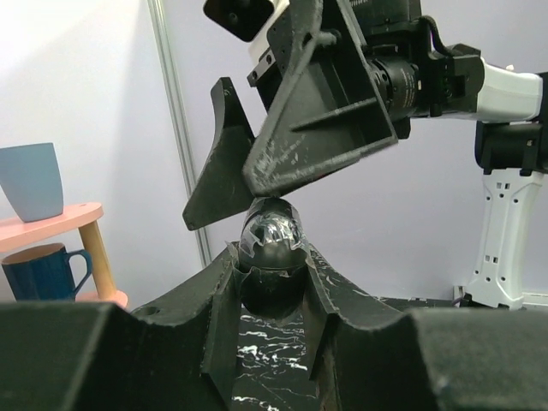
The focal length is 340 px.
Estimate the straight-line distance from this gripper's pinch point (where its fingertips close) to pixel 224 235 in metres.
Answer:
0.929

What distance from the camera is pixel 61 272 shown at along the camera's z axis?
51.5 centimetres

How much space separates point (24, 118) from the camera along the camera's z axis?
2.083 feet

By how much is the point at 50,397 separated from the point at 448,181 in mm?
848

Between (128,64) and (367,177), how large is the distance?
0.673m

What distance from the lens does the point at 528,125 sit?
0.429m

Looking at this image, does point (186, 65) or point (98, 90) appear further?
point (186, 65)

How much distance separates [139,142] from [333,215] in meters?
0.550

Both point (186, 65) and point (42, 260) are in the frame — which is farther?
point (186, 65)

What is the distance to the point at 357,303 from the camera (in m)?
0.082

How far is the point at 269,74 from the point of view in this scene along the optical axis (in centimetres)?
23.6

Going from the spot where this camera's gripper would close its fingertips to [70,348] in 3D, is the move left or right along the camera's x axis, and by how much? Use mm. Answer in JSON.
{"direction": "left", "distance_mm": 18}

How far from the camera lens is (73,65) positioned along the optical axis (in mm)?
719

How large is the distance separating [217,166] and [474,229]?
0.743m

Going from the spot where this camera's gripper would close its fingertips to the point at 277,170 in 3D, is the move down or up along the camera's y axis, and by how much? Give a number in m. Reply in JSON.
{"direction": "up", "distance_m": 0.035}

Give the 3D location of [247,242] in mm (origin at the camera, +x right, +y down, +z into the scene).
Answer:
(-10, 12, 115)

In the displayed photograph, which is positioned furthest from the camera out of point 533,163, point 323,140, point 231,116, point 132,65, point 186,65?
point 186,65

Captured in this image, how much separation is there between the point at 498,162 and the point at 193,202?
1.448 feet

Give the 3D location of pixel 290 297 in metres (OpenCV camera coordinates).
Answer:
(0.005, 0.031, 0.116)

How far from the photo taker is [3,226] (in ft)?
1.522

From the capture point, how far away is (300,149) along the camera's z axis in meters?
0.152

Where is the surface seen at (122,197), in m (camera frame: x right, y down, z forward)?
(-0.385, -0.029, 0.835)

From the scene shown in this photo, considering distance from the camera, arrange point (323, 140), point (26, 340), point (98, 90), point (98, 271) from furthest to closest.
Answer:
point (98, 90)
point (98, 271)
point (323, 140)
point (26, 340)

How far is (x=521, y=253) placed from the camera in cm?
46.1

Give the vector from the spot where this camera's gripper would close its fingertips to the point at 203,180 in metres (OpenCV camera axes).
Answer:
(-0.045, -0.038, 0.067)

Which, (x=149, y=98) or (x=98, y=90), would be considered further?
(x=149, y=98)

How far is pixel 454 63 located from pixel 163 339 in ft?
0.997
